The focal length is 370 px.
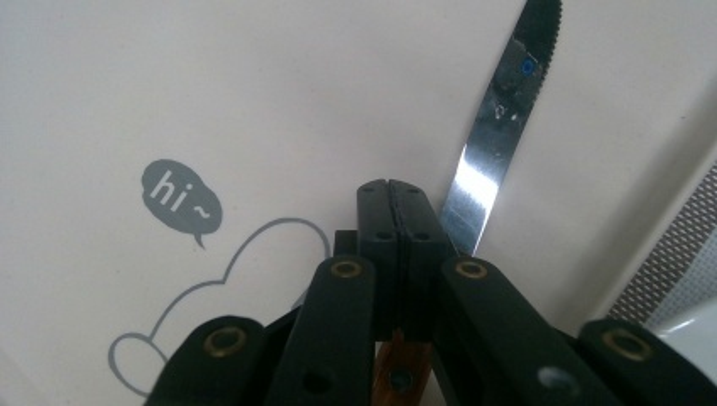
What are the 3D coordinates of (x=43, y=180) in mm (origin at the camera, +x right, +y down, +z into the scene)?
(-105, -8, 122)

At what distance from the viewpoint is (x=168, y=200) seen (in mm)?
118

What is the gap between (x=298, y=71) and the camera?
12.5 cm

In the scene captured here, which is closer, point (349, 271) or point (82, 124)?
point (349, 271)

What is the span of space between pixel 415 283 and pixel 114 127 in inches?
4.50

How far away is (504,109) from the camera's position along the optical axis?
11.6 cm

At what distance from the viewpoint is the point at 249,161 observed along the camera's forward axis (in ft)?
0.391

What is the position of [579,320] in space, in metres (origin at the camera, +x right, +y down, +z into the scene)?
(0.062, 0.033, 0.103)

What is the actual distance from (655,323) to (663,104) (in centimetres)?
6.7

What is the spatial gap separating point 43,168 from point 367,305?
0.418 ft

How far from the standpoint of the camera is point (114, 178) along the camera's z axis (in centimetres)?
12.0

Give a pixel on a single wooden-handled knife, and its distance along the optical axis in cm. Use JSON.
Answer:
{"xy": [494, 144], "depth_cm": 11.4}

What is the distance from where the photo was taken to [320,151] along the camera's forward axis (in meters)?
0.118

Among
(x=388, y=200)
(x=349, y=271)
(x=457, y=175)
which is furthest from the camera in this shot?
(x=457, y=175)

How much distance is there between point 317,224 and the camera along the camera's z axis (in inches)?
4.46

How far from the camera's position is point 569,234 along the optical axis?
0.107 meters

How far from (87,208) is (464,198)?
4.76 inches

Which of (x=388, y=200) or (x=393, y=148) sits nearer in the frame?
(x=388, y=200)
